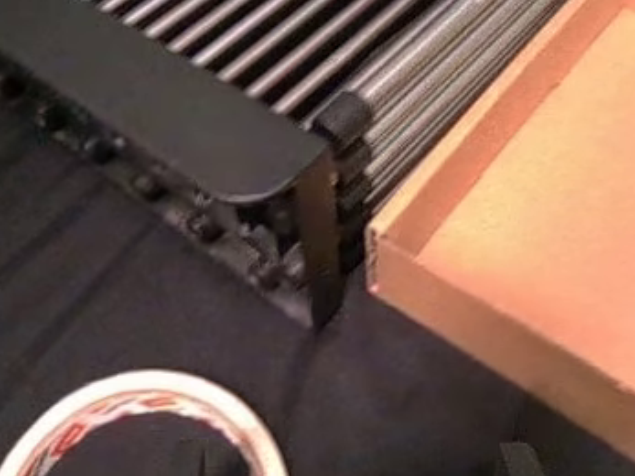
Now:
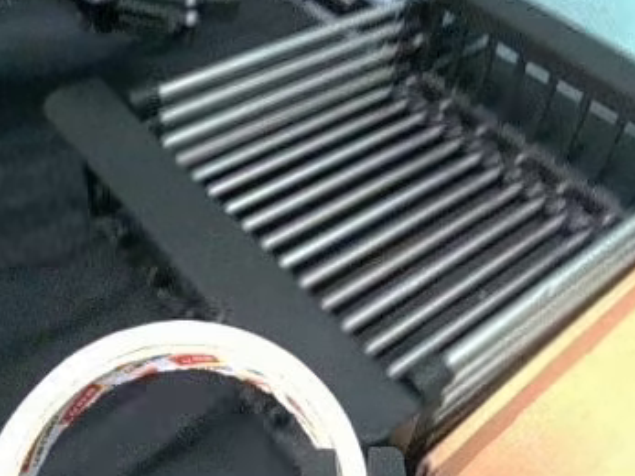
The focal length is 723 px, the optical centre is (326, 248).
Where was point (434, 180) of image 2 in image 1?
out of view
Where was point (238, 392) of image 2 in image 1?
[158, 218]
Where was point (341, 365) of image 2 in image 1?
[227, 119]
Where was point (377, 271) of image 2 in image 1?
[297, 54]
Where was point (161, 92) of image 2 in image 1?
out of view
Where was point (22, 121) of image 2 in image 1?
out of view
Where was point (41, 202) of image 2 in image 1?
out of view
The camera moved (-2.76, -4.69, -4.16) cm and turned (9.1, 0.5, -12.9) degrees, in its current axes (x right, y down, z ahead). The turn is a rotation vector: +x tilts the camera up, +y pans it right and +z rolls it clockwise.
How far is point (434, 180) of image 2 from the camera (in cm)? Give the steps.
Same point in image 1: out of view, so can't triangulate
Depth by eye ≈ 41.8 cm
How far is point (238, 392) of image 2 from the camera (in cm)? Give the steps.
Same point in image 1: (158, 218)
Lens distortion: small
Without the rotation = (158, 218) rotated by (-9.1, -0.5, 12.9) degrees = (149, 295)
Disparity in y = 295 − 392 = -97 px
Pixels from centre = 295 − 248 = 47 px
Depth = (focal length × move down − pixels from centre × move ahead) / disparity = (723 × (-4.69) − 47 × (-4.16)) / (-97) = (-3390.87 − (-195.52)) / (-97) = -3195.35 / (-97) = 32.9 cm
